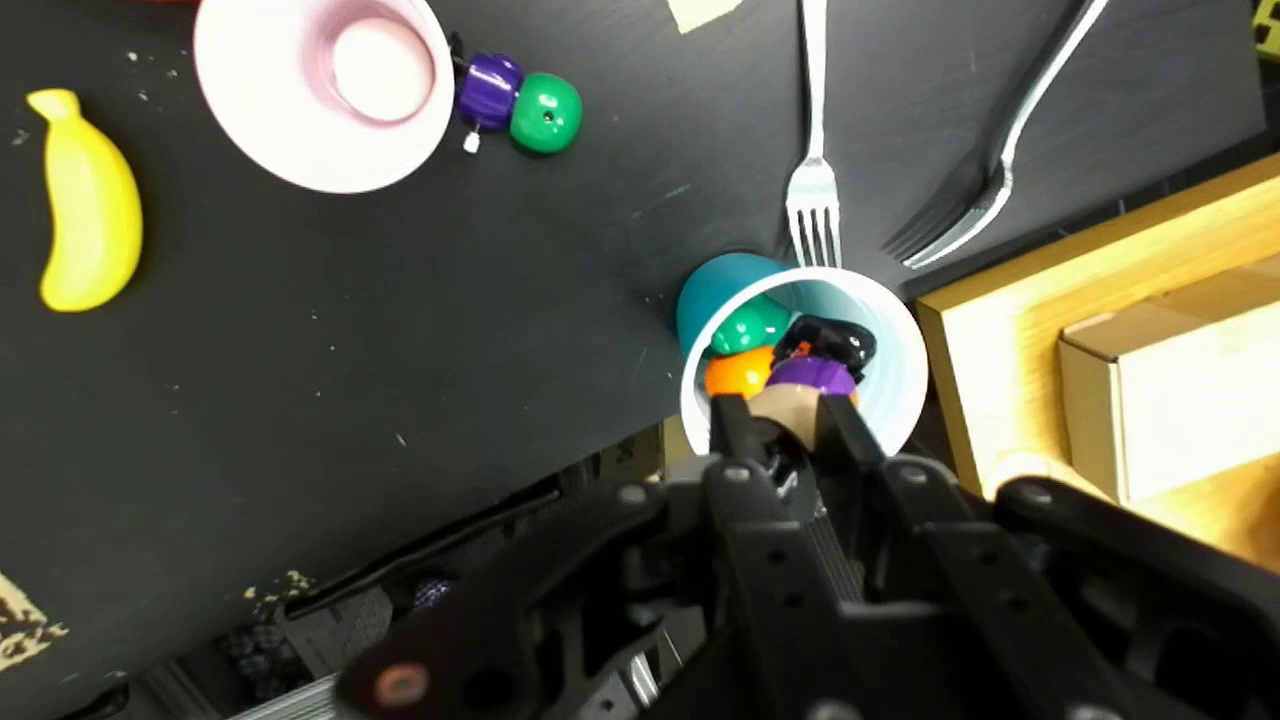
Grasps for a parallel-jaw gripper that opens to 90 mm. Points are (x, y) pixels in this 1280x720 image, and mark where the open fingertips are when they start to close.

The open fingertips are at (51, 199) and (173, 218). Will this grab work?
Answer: Yes

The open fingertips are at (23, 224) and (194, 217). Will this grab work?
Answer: Yes

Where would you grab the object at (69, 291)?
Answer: [[19, 170], [197, 256]]

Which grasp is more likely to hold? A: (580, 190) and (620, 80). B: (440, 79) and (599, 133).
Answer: B

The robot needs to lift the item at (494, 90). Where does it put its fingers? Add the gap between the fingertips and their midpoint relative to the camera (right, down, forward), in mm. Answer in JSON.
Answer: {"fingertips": [[504, 160], [542, 46]], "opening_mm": 53, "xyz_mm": [-56, -118, 337]}

